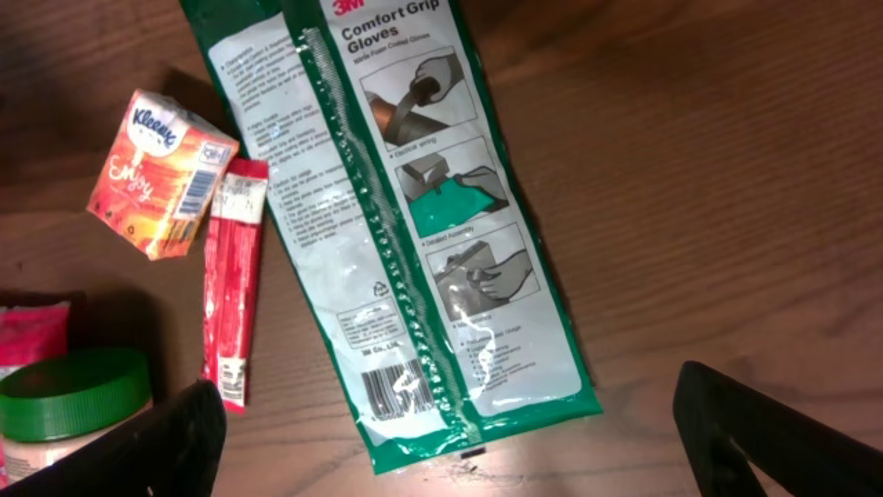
Input: Would moving the green lid a bit to the left, as the camera sees it, bring it sideways closer to the pale green packet seen at (411,242)?
Output: no
Input: Does the green lid appear somewhere other than right of the photo's centre?
Output: yes
Input: Reading the photo row by row from the top, which of the pale green packet seen at (411,242) or the green lid would you reach first?
Output: the pale green packet
